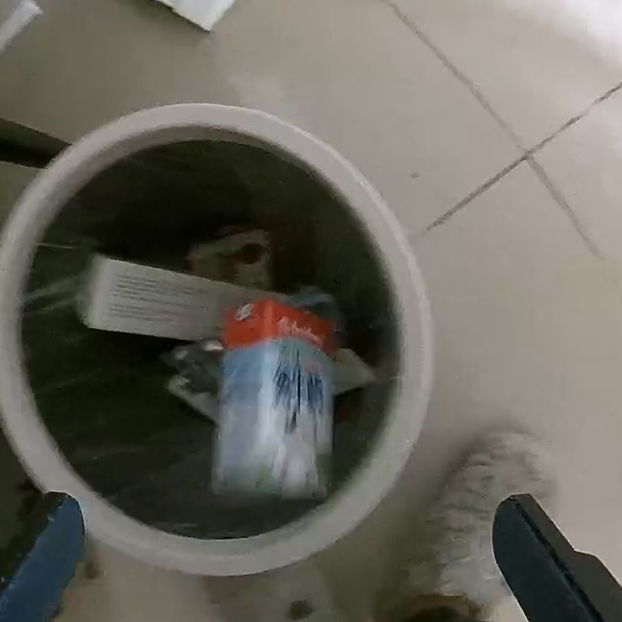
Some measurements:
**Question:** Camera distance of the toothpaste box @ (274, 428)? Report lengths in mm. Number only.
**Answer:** 252

